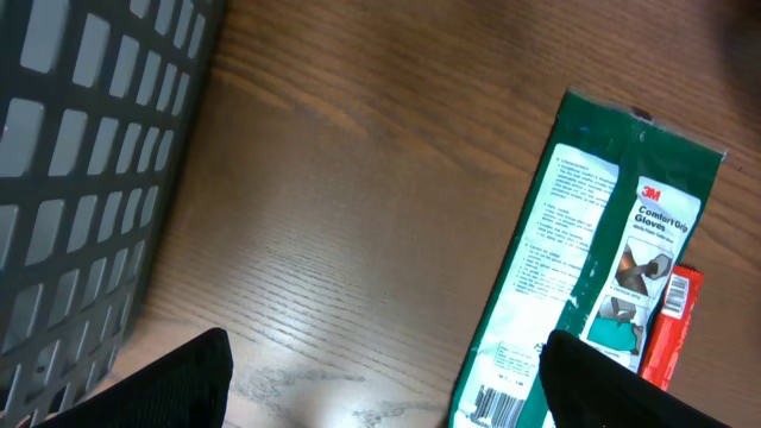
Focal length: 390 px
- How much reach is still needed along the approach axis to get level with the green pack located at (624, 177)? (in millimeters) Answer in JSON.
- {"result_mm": 203}
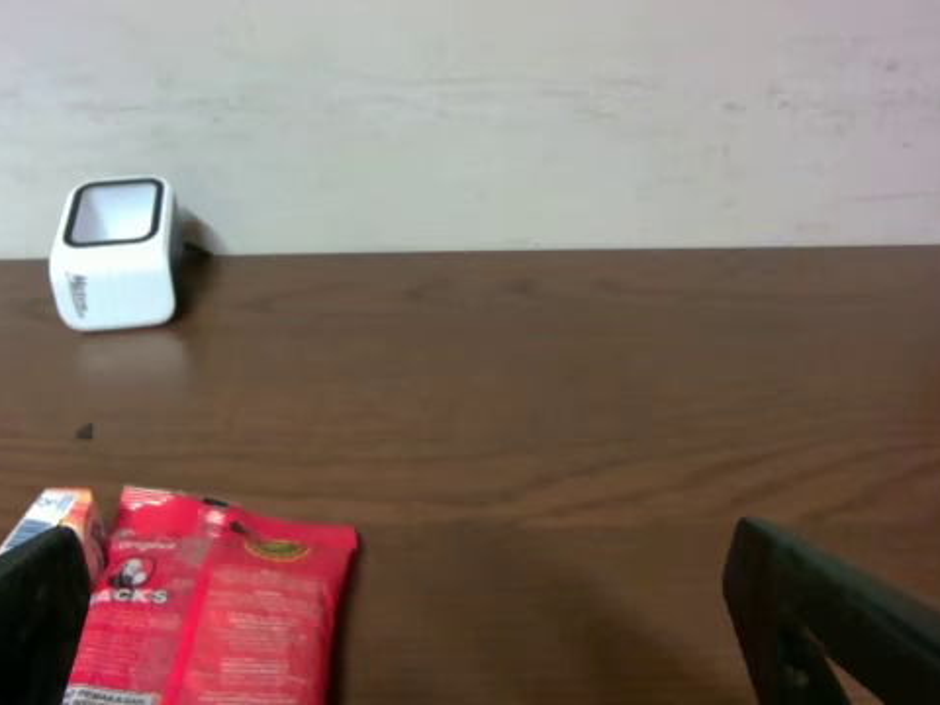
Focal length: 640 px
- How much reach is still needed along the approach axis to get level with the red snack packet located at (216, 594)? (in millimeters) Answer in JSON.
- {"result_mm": 109}
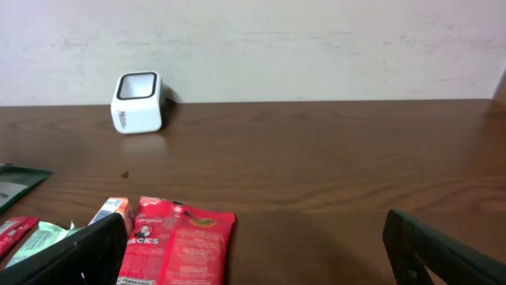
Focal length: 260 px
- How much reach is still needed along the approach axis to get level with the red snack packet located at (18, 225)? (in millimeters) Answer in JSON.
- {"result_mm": 156}
